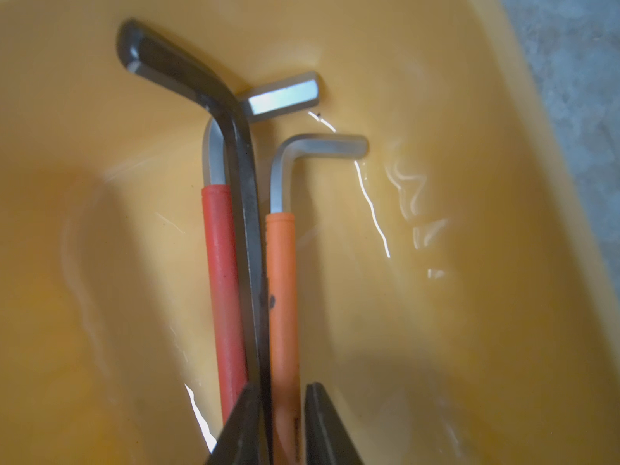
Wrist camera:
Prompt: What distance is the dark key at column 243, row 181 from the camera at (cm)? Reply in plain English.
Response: In this image, the depth of the dark key at column 243, row 181 is roughly 9.6 centimeters.

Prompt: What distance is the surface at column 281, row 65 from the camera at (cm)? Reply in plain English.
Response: In this image, the depth of the surface at column 281, row 65 is roughly 9.6 centimeters.

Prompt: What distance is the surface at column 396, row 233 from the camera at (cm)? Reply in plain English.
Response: In this image, the depth of the surface at column 396, row 233 is roughly 11.6 centimeters.

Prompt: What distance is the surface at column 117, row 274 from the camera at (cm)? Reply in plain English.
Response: In this image, the depth of the surface at column 117, row 274 is roughly 11.0 centimeters.

